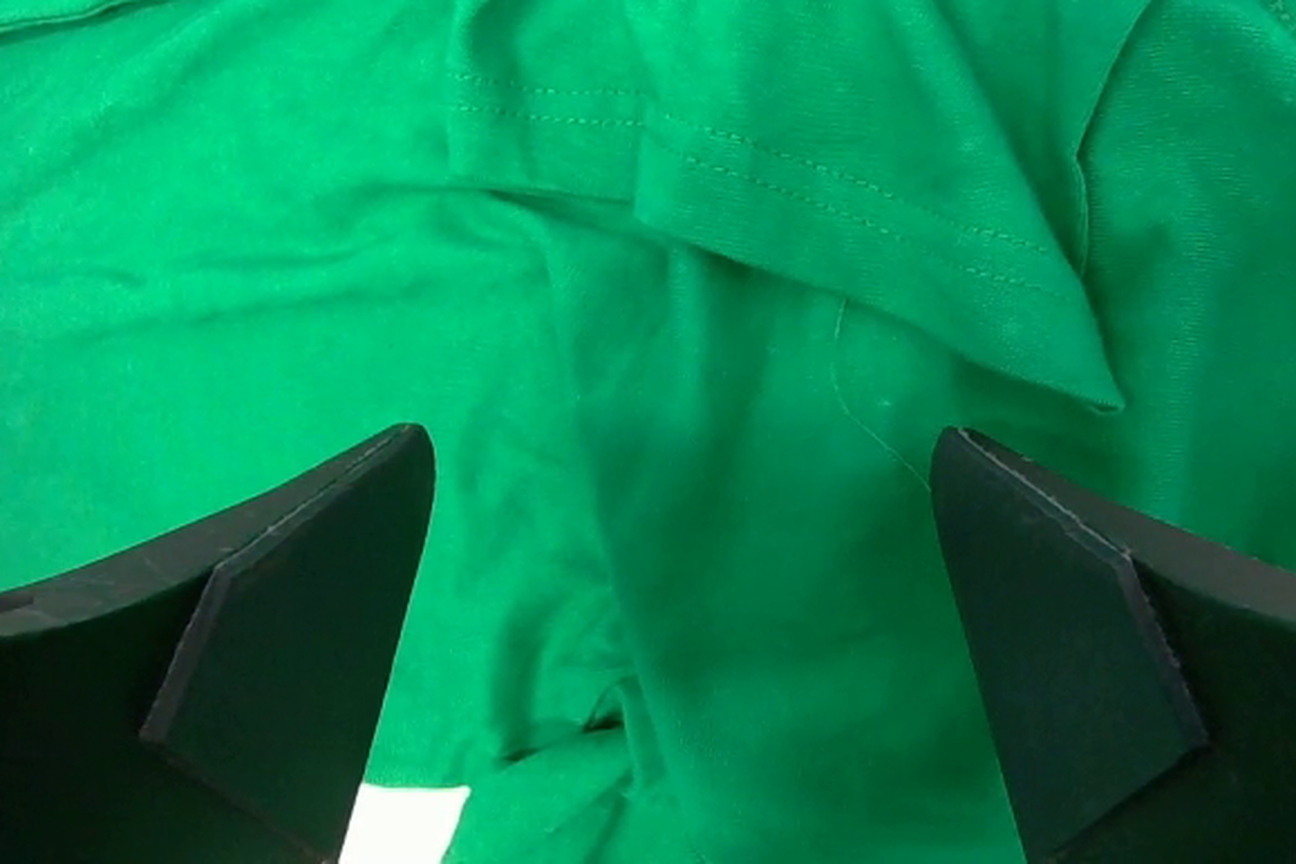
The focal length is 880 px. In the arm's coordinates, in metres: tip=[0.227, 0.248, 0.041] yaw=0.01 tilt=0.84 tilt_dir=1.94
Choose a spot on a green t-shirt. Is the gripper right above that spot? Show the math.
Green t-shirt: at (690, 148)
Where the gripper would land: (732, 397)
Gap right in the image ≈ -0.009 m
Gap up in the image ≈ 0.051 m
Image right, in the arm's axes = (cos(yaw), sin(yaw)) = (cos(0.01), sin(0.01)) = (1.000, 0.010)
Image up, in the arm's axes = (-sin(yaw), cos(yaw)) = (-0.010, 1.000)
Move = gap right * image right + gap up * image up = -0.009 * (1.000, 0.010) + 0.051 * (-0.010, 1.000) = (-0.010, 0.051) m
Goal = tip + move = (0.227, 0.248) + (-0.010, 0.051) = (0.217, 0.299) m
Distance to move = sqrt((-0.010)^2 + 0.051^2) = 0.052 m
Lined up (within 0.02 m)? 0.052 >= 0.02, so no
